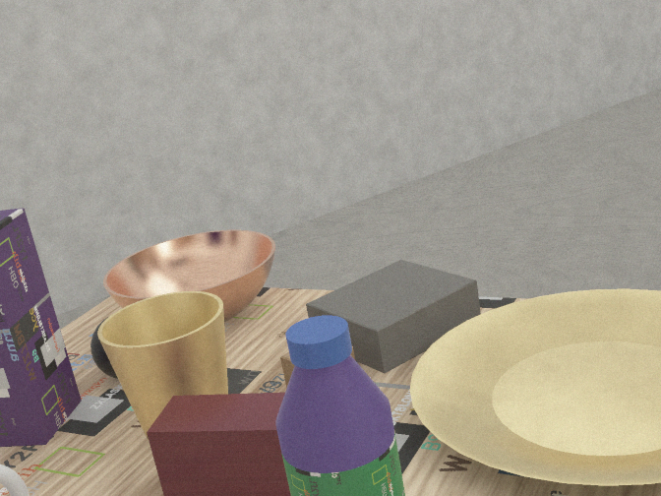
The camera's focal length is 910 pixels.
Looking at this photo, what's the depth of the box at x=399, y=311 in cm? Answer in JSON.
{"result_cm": 70.8}
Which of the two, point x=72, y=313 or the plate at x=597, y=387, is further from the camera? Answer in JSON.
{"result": "point x=72, y=313"}
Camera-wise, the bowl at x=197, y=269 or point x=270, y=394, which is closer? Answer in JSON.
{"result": "point x=270, y=394"}
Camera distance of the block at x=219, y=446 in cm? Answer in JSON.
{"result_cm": 55.6}
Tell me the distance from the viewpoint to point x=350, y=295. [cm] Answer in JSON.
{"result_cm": 75.2}
